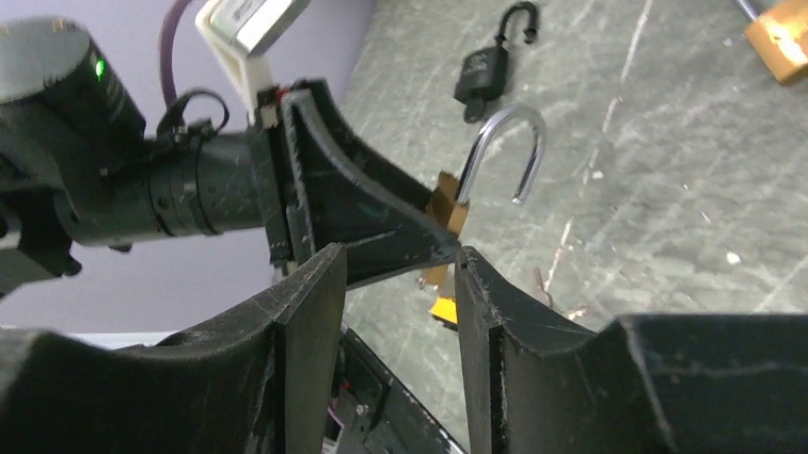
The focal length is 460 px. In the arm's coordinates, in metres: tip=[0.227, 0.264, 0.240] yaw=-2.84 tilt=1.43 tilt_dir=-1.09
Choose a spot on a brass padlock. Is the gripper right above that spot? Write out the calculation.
Brass padlock: pixel (805, 32)
Spot straight below the gripper: (709, 333)
Offset right in the image: about 0.101 m
Offset up in the image: about 0.149 m
Image right, in the arm's axes = (cos(yaw), sin(yaw)) = (cos(-2.84), sin(-2.84)) = (-0.955, -0.297)
Image up, in the arm's axes = (-sin(yaw), cos(yaw)) = (0.297, -0.955)
Move = offset right * image right + offset up * image up = 0.101 * (-0.955, -0.297) + 0.149 * (0.297, -0.955) = (-0.052, -0.172) m
Target = tip + move = (0.227, 0.264) + (-0.052, -0.172) = (0.175, 0.092) m
Length of the move = sqrt((-0.052)^2 + (-0.172)^2) = 0.180 m
Lined up (within 0.02 m)? 0.180 >= 0.02, so no
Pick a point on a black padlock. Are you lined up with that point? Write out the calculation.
Black padlock: pixel (481, 83)
Spot straight below the gripper: (709, 333)
Offset right in the image: about -0.129 m
Offset up in the image: about 0.256 m
Image right, in the arm's axes = (cos(yaw), sin(yaw)) = (cos(-2.84), sin(-2.84)) = (-0.955, -0.297)
Image up, in the arm's axes = (-sin(yaw), cos(yaw)) = (0.297, -0.955)
Move = offset right * image right + offset up * image up = -0.129 * (-0.955, -0.297) + 0.256 * (0.297, -0.955) = (0.199, -0.206) m
Target = tip + move = (0.227, 0.264) + (0.199, -0.206) = (0.426, 0.058) m
Length of the move = sqrt(0.199^2 + (-0.206)^2) = 0.286 m
Lined up (within 0.02 m)? 0.286 >= 0.02, so no
